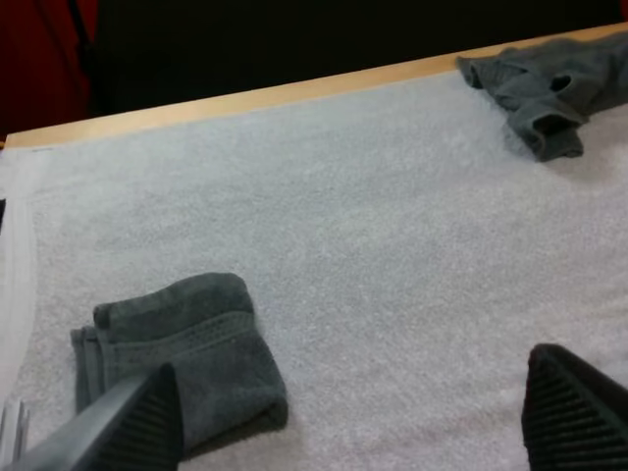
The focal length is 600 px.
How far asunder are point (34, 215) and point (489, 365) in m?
0.499

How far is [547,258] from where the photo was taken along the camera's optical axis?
56.1 centimetres

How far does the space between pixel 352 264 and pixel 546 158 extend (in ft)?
0.875

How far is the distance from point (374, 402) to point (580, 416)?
0.393 meters

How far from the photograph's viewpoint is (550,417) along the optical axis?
9.2 cm

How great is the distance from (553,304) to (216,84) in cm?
93.6

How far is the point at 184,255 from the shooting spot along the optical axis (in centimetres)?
59.7

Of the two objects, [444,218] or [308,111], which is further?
[308,111]

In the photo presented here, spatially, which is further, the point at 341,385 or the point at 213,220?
the point at 213,220

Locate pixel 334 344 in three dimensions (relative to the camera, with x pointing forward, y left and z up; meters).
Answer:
(0.506, -0.007, -0.084)

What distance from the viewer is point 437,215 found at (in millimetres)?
616

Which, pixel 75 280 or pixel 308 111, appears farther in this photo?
pixel 308 111

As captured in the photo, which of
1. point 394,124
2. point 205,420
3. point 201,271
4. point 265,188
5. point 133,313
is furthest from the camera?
point 394,124

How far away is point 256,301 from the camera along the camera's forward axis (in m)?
0.546

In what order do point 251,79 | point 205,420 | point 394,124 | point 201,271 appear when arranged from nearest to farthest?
point 205,420 → point 201,271 → point 394,124 → point 251,79

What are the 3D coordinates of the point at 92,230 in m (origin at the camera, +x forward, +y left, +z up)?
(0.634, 0.246, 0.017)

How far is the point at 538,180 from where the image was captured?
647mm

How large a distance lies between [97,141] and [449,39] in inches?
31.96

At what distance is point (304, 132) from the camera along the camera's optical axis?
2.448 ft

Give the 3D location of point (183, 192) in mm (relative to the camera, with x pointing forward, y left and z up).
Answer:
(672, 161, 60)

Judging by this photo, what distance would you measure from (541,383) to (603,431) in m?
0.019

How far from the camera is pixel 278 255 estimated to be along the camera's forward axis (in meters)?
0.588

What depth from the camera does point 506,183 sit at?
2.123 feet
